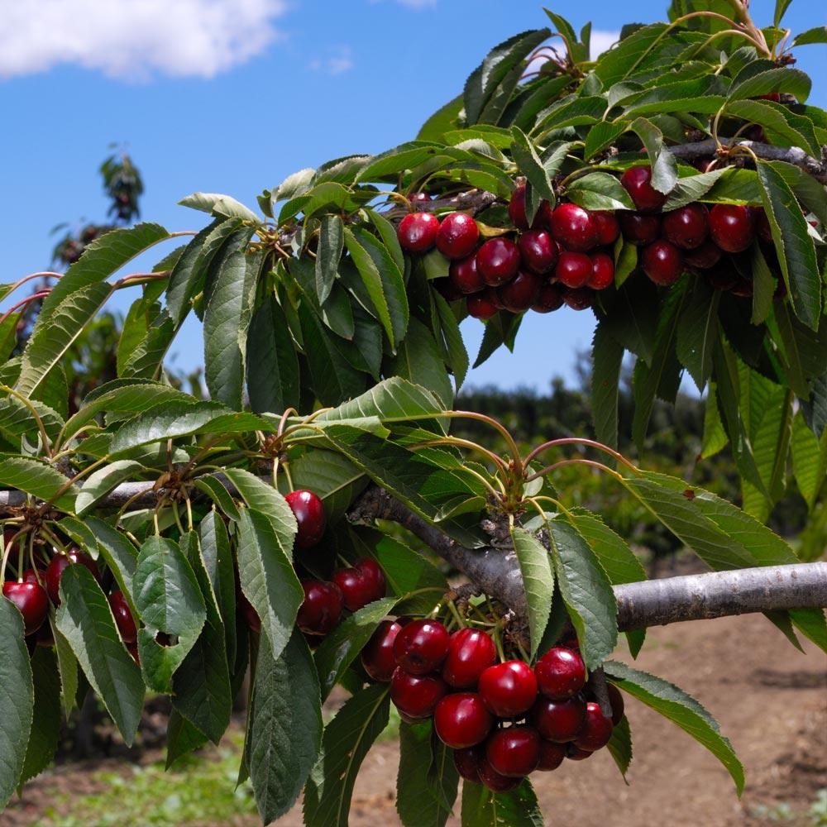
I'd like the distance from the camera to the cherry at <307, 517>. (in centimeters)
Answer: That's 68.9 cm.
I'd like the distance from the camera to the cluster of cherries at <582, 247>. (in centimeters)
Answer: That's 82.0 cm.
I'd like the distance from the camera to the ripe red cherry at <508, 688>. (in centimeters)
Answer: That's 65.7 cm.
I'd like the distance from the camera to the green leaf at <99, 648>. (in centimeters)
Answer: That's 66.1 cm.
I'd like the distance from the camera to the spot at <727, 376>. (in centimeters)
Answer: That's 97.4 cm.
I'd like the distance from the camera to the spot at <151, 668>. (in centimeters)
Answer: That's 63.4 cm.
